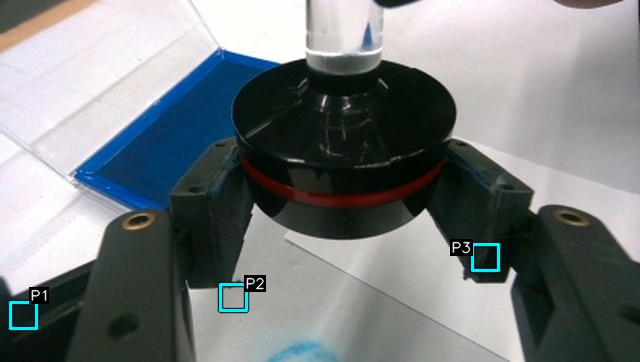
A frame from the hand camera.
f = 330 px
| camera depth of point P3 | 7.9 cm. |
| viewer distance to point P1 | 5.9 cm. |
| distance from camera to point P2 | 14.8 cm. |
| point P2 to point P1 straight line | 9.4 cm. |
